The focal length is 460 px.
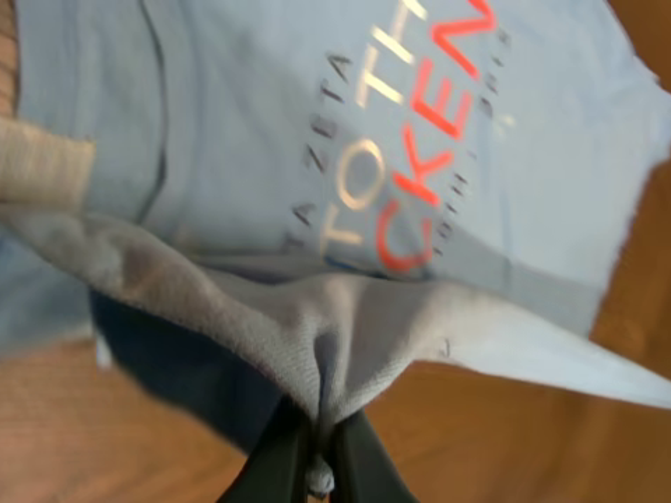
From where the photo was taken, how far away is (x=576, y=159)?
0.45 m

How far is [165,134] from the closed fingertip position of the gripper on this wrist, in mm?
134

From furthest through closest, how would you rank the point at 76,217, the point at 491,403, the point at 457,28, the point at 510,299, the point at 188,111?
1. the point at 491,403
2. the point at 510,299
3. the point at 457,28
4. the point at 188,111
5. the point at 76,217

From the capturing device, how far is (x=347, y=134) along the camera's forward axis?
24.3 cm

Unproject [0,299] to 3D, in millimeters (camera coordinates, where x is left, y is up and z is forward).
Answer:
(115, -17, 151)

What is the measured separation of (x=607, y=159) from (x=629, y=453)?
70.6 cm

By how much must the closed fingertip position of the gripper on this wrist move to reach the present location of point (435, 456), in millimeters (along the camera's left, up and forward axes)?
(-97, -157, 329)

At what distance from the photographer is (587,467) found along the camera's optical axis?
85.5 centimetres

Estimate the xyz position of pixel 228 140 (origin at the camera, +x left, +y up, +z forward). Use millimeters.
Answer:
(47, 49, 199)

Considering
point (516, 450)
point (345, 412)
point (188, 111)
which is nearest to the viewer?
point (345, 412)

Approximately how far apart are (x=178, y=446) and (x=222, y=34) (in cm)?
19.6

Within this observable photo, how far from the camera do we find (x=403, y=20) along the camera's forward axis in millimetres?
249

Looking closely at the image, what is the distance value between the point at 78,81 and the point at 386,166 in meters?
0.17

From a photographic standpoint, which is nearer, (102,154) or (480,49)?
(102,154)

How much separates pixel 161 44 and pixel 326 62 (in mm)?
82

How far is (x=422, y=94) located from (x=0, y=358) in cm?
24.8

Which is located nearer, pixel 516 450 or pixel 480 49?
pixel 480 49

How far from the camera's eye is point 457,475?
18.49 inches

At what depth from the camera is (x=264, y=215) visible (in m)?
0.22

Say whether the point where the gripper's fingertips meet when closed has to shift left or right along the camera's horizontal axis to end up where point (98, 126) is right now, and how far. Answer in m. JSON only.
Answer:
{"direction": "left", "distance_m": 0.083}

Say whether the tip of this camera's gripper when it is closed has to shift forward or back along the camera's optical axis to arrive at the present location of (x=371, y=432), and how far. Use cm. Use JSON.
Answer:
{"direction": "back", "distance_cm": 2.1}

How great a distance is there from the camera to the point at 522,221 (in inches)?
16.08

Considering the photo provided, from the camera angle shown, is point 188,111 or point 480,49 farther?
point 480,49

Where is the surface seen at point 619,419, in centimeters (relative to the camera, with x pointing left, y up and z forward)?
(-57.3, -34.0, 92.2)

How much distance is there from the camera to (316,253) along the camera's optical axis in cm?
25.3

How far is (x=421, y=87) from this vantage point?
273 mm

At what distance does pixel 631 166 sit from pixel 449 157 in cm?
38.2
